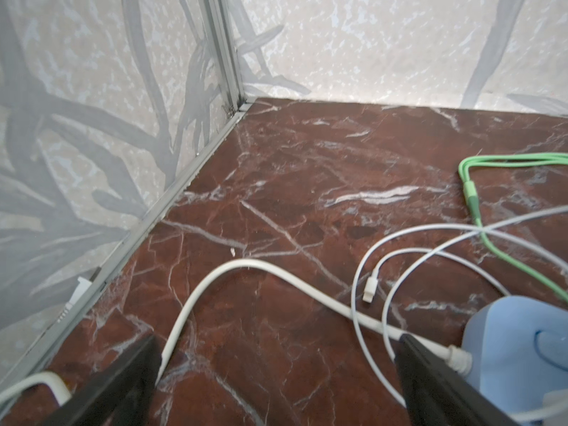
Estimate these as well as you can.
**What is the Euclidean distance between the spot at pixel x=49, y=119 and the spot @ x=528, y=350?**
Around 39.7 cm, point to point.

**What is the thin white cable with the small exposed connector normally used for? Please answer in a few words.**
Charging or connecting electronic devices

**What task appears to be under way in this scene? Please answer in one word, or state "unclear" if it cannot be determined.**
Unclear

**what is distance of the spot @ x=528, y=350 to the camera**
It's 13.1 cm away.

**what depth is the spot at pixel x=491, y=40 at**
It's 31.5 cm away.

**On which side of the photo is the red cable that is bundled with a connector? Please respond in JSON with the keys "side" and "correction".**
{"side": "right", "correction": "The cable is green, not red."}

